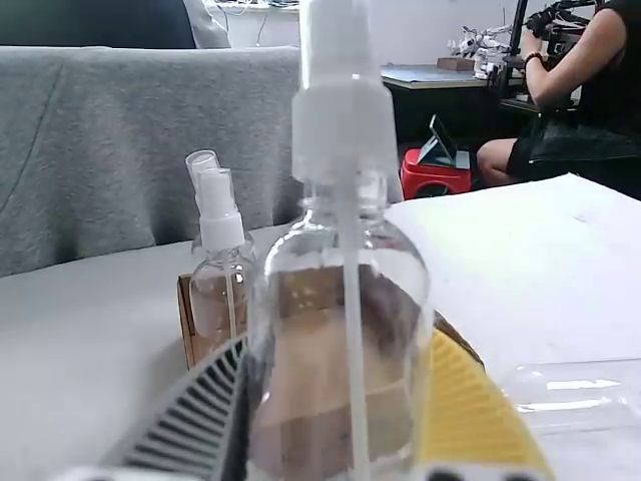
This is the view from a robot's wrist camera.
1. Distance of the spot at (569,290) from the lens? Report lengths in centimeters. Digits only.
43.0
2. Camera distance of the spot at (130,399)? Report lengths in centimeters. Digits only.
29.9
3. is the spot at (191,462) more distant from the lens than the spot at (53,331)
Reply YES or NO.
NO
4. Need depth of the spot at (13,451) from the camera. Report lengths in centimeters. Digits only.
26.6
5. The spot at (584,294) or the spot at (407,96): which one is nearer the camera?
spot at (584,294)
6. For the log: distance between the spot at (130,399) and the spot at (584,294)? Report lengths in centimeters. Digits only.
39.5
